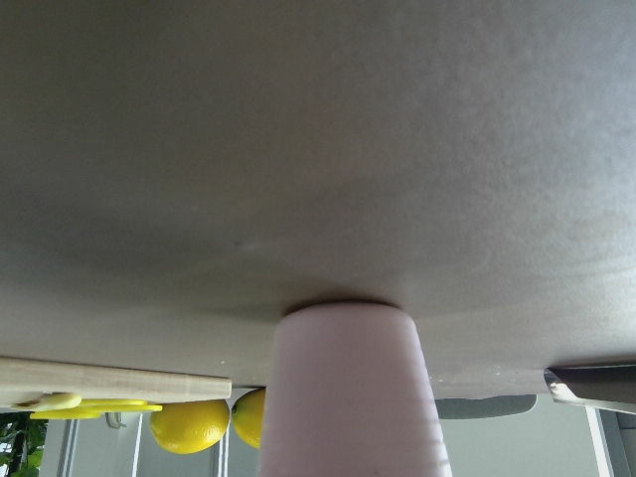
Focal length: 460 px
(1) Out of pixel (82,176) and pixel (419,265), which is closer in?
Solution: Pixel (82,176)
(2) Please estimate how far pixel (82,176) lies from pixel (419,265).
Solution: 3.6 in
(3) How far is pixel (11,155) to pixel (88,253)?
Solution: 1.9 in
(4) How far away from the viewer does pixel (289,440) sit?
Solution: 5.5 in
(5) In three-dimensional space, how far apart are pixel (452,165) and pixel (289,440)?
Solution: 4.0 in
(6) How far back from the lens is pixel (560,341)?
Solution: 10.5 in
(7) Is pixel (452,165) more distant from the camera than 2 in?
Solution: Yep
(8) How far from the camera would you say pixel (88,253) is?
Solution: 4.7 in
